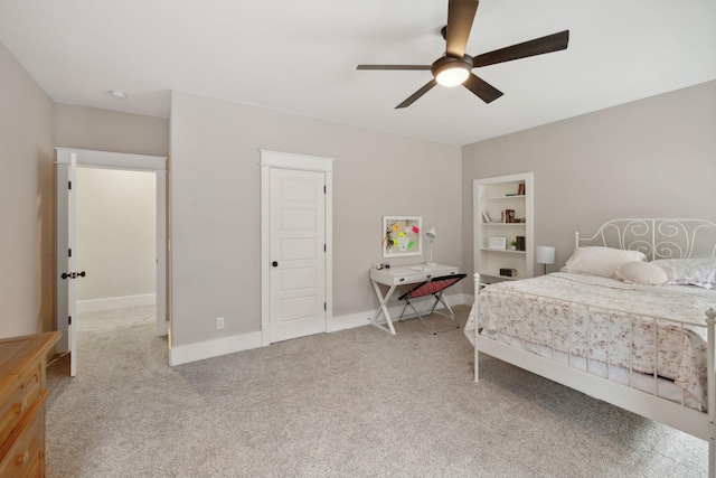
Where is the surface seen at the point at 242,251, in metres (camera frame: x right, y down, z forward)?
(-1.25, 0.13, 3.32)

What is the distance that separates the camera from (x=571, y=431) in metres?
2.01

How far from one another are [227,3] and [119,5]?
2.15ft

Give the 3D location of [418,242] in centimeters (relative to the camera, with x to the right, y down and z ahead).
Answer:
(93, 5, 469)

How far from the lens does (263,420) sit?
2.14 meters

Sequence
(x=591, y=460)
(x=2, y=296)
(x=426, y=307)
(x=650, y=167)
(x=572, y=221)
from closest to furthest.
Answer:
(x=591, y=460)
(x=2, y=296)
(x=650, y=167)
(x=572, y=221)
(x=426, y=307)

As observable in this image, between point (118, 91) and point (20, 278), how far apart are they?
6.12ft

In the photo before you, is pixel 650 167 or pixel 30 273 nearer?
pixel 30 273

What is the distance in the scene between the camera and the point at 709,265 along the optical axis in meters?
2.58

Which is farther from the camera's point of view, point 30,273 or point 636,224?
point 636,224

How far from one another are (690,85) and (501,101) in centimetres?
167

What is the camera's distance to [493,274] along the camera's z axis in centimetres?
482

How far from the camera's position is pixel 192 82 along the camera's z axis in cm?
282

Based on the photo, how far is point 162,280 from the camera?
3.79 meters

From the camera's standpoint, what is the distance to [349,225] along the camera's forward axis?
4031 mm

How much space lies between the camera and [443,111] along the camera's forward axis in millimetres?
3582

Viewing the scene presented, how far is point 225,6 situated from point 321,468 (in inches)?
109

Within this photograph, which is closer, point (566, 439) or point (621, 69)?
point (566, 439)

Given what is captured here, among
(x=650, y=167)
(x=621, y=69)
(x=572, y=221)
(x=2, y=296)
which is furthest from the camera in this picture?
(x=572, y=221)

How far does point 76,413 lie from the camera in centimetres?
220

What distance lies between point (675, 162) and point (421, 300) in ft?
10.5

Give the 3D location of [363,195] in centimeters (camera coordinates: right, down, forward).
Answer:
(7, -59, 414)

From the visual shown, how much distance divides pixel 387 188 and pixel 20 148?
3662 millimetres
